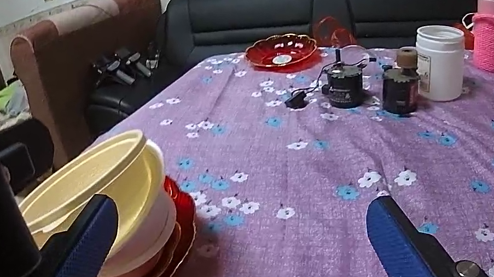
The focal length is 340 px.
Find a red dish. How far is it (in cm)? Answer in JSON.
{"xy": [278, 53], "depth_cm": 79.4}
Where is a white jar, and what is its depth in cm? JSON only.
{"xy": [439, 43], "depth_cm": 43.6}
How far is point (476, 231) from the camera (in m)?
0.243
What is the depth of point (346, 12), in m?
1.449
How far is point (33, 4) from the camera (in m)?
2.352
